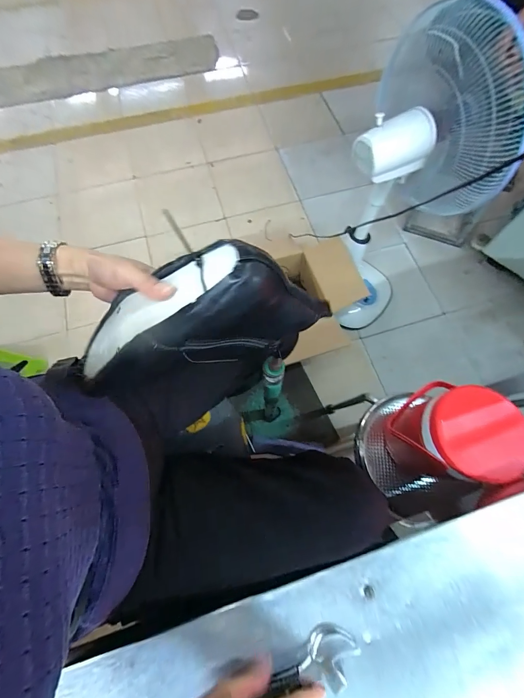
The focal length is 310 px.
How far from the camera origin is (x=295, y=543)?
16.14 inches

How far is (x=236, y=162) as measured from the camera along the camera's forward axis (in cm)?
166.3

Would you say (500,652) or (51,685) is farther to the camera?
(500,652)

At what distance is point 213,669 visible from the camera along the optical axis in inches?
14.24

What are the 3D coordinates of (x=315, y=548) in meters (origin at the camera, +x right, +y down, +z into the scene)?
(0.070, 0.254, 0.403)

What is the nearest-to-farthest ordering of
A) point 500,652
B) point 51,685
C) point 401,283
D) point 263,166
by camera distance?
point 51,685
point 500,652
point 401,283
point 263,166

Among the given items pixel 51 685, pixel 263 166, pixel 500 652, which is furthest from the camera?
pixel 263 166

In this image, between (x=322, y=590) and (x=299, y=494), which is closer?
(x=322, y=590)

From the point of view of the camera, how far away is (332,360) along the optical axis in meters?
1.306

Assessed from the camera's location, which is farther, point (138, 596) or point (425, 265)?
point (425, 265)

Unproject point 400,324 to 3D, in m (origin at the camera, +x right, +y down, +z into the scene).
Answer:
(0.606, -0.112, 1.308)

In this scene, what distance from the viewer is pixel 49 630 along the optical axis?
0.172 m

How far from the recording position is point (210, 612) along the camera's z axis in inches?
14.87

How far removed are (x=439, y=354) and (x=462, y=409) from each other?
0.880 m

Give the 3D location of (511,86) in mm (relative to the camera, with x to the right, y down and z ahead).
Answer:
(519, -547, 594)

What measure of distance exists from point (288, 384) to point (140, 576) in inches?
36.29

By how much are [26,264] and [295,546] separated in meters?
0.457

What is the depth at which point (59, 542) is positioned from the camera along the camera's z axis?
199mm

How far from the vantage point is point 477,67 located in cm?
58.4

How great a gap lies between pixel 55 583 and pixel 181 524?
0.882 ft

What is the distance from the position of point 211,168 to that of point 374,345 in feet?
4.200

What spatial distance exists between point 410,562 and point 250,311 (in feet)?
1.208

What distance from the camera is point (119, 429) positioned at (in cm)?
39.0
